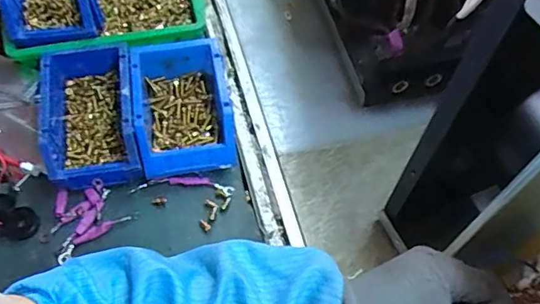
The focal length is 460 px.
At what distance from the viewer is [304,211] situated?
0.555 m

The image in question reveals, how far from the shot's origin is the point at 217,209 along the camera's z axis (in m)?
0.521

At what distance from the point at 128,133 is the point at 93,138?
81mm

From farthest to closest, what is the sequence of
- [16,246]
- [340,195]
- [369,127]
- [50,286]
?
[369,127] → [340,195] → [16,246] → [50,286]

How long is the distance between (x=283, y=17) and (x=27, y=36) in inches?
14.60

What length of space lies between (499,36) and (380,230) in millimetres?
295

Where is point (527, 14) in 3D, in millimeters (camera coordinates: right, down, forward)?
(145, -76, 280)

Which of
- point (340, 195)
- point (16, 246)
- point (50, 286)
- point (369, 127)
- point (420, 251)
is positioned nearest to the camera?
point (50, 286)

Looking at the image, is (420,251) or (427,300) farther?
(420,251)

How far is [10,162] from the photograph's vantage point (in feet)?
1.729

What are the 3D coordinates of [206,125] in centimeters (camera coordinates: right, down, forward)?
(-7.8, -3.0, 56.1)

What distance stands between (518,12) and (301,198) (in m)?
0.331

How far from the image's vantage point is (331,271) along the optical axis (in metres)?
0.329

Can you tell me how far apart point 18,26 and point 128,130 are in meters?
0.221

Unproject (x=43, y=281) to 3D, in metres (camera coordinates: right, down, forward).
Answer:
(-0.159, 0.090, 0.307)

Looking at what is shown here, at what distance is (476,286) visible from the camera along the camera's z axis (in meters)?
0.345

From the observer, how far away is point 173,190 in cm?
54.1

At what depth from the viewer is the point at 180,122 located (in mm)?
564

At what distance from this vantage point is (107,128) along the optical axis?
0.556 metres

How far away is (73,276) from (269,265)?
147 mm

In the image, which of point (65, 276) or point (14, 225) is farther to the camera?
point (14, 225)

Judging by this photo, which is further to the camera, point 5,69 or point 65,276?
point 5,69

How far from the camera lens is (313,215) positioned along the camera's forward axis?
21.75 inches
